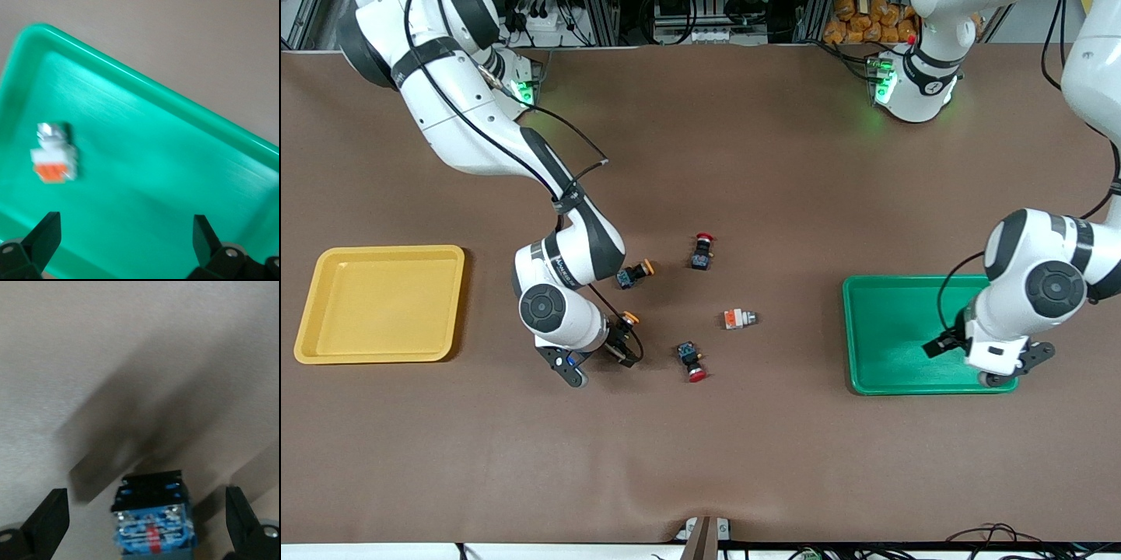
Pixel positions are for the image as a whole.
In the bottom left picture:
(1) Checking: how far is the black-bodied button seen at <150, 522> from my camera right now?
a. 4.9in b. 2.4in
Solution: a
